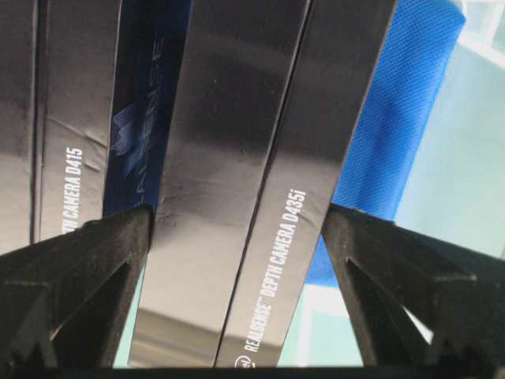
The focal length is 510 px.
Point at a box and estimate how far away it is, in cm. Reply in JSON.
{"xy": [344, 33], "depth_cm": 12.6}
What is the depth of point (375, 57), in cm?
12.8
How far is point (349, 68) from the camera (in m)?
0.130
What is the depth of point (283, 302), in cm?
16.2
